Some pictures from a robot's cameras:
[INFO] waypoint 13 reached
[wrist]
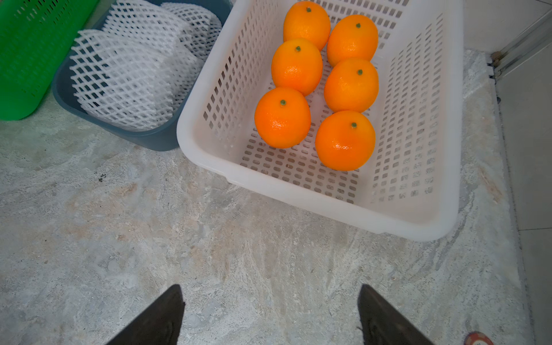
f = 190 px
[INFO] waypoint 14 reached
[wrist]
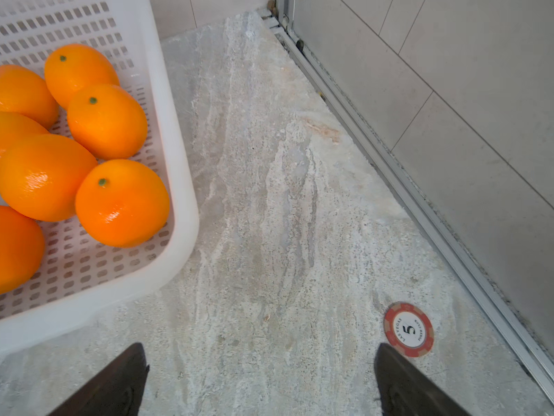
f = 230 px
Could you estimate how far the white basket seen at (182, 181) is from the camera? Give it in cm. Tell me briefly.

Looks like 14 centimeters.

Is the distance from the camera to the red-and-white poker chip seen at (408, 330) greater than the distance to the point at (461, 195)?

No.

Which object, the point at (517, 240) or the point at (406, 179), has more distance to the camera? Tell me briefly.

It would be the point at (406, 179).

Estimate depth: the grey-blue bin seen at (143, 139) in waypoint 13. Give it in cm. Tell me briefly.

It's about 24 centimeters away.

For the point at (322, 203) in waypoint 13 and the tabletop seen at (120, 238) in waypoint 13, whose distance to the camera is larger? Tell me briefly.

the tabletop seen at (120, 238) in waypoint 13

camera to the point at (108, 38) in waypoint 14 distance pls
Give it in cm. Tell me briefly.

Depth: 28 centimeters.

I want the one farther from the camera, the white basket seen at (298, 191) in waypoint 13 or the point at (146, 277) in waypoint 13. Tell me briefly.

The point at (146, 277) in waypoint 13 is farther.

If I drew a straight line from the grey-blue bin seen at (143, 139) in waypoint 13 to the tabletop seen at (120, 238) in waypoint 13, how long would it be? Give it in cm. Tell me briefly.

That's roughly 12 centimeters.

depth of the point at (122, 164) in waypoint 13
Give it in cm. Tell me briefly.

Close to 28 centimeters.

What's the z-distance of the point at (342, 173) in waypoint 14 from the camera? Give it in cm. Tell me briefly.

Close to 28 centimeters.

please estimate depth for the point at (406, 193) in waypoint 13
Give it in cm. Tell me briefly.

Roughly 22 centimeters from the viewpoint.

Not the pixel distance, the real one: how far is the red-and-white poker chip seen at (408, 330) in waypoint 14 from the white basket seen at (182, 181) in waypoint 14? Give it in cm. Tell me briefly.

About 22 centimeters, straight-line.

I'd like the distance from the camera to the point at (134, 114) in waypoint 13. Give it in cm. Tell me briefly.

Roughly 25 centimeters.

